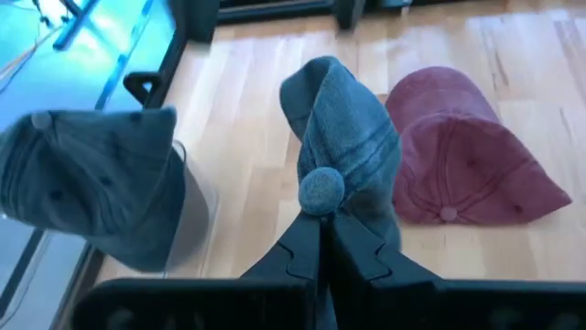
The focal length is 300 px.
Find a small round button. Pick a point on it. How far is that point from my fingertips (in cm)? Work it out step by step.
Where the fingertips would meet: at (323, 220), depth ≈ 11.0 cm
Small round button: at (321, 192), depth ≈ 9.7 cm
Forward = object depth − fingertip depth = 9.7 − 11.0 = -1.3 cm
Right of the fingertips ≈ -0.2 cm
Down from the fingertips ≈ -1.1 cm
Total distance = √(forward² + right² + down²) = √((-1.3)² + (-0.2)² + (-1.1)²) = 1.7 cm
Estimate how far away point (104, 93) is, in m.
1.997
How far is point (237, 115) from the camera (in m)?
0.478
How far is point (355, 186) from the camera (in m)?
0.104
